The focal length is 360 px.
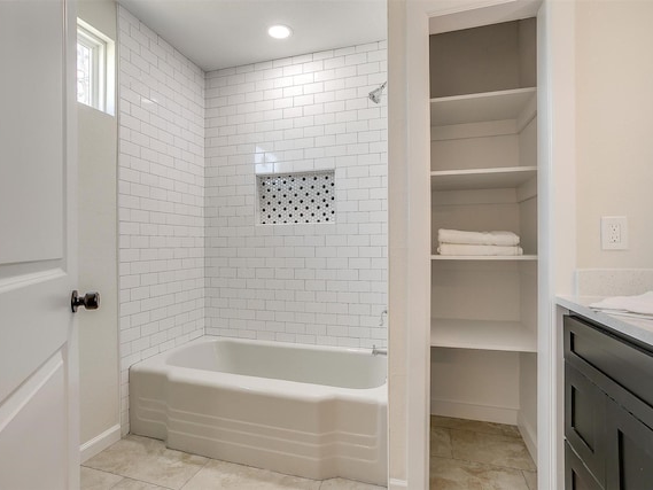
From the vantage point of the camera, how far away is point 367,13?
7.98 ft

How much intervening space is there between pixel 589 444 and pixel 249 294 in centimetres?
244

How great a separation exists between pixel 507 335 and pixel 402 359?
658 mm

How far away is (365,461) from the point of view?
187 centimetres

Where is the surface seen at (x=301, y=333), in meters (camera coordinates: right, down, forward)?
(-0.21, 0.72, 2.97)

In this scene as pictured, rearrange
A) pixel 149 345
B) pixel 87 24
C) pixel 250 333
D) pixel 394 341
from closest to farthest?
pixel 394 341
pixel 87 24
pixel 149 345
pixel 250 333

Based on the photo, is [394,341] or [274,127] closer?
[394,341]

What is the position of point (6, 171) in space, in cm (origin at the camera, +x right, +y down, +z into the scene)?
(-58, -13, 63)

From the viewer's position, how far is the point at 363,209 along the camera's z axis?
111 inches

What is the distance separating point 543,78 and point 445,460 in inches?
74.7

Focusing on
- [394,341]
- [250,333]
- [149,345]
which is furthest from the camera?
[250,333]

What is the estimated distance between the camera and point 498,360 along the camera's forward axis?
2331 mm

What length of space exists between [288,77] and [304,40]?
0.33 m

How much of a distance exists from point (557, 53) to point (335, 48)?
1824mm

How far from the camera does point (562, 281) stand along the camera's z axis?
1.46 m

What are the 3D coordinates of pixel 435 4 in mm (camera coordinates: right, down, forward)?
(465, -1032, 1575)

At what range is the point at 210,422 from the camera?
207 centimetres

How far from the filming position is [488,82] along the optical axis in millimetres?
2280

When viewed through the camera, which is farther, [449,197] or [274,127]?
[274,127]

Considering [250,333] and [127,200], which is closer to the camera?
[127,200]

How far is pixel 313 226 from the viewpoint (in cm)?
294

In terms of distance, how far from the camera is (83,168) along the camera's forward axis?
2071mm

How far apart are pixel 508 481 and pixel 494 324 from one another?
0.79 metres
